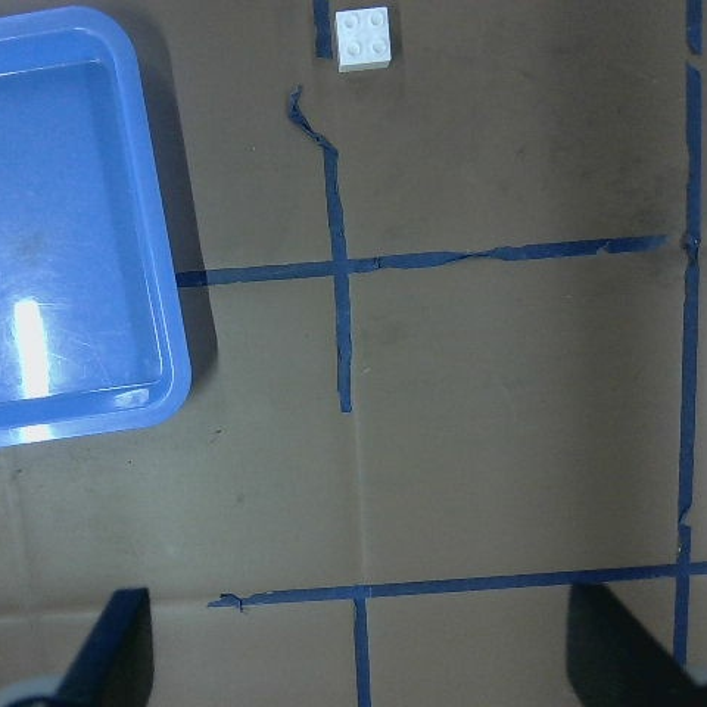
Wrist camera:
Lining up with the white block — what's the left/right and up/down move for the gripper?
2.3 cm to the right / 22.5 cm up
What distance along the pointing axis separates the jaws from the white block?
28.4 cm
